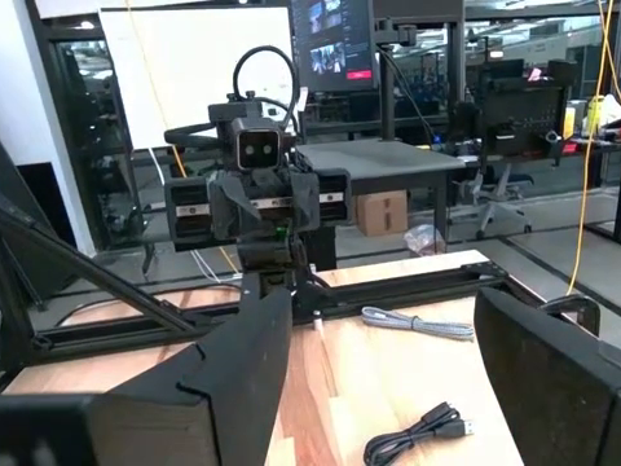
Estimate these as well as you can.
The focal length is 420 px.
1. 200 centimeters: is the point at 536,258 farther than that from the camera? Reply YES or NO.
YES
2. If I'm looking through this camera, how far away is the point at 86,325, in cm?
about 66.8 centimeters
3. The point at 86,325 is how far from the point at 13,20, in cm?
about 315.1 centimeters
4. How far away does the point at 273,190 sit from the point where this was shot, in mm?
about 426 millimeters
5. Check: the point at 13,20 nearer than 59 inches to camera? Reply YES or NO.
NO
